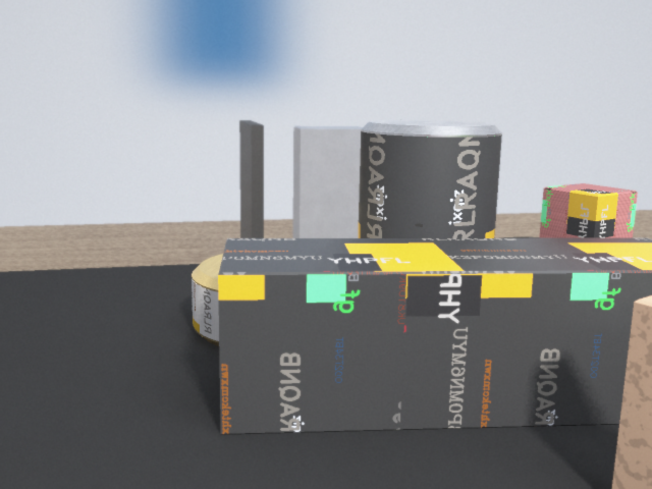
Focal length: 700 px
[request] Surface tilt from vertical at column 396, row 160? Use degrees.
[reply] 0
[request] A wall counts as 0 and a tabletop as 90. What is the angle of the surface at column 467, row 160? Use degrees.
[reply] 0
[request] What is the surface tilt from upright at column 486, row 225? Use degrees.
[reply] 0
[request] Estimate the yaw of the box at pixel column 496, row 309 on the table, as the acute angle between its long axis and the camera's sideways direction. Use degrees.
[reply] 5
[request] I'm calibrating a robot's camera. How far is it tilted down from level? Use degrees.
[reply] 13
